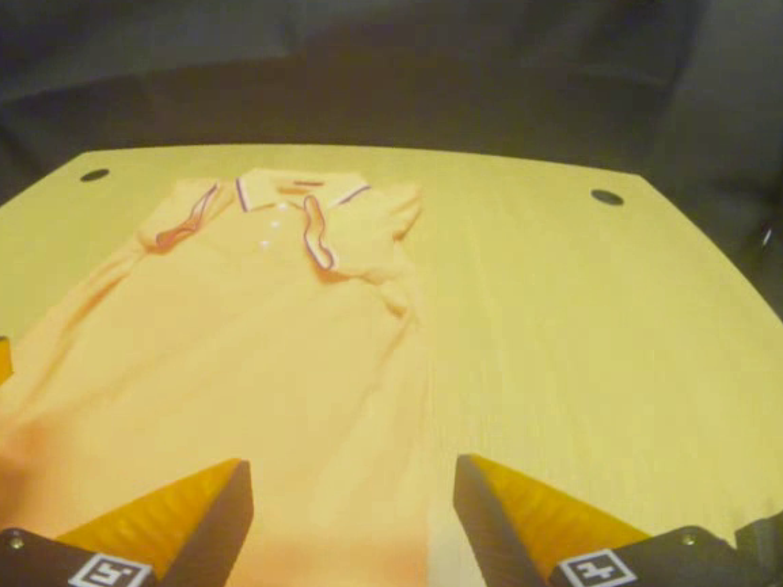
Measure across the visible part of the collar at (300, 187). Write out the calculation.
Actual size ~ 17.5 cm
Edge pixels: (236, 190), (368, 185)
Size in pixels = sqrt((368 - 236)**2 + (190 - 185)**2) = 132 px
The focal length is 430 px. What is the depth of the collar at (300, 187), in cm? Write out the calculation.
Depth = focal length * actual size / size in pixels = 430 * 17.5 / 132 = 57.0 cm
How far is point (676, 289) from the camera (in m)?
0.386
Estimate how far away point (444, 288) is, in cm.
39.7
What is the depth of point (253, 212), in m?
0.509
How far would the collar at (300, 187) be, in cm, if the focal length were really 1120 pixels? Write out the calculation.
Depth = focal length * actual size / size in pixels = 1120 * 17.5 / 132 = 148.5 cm
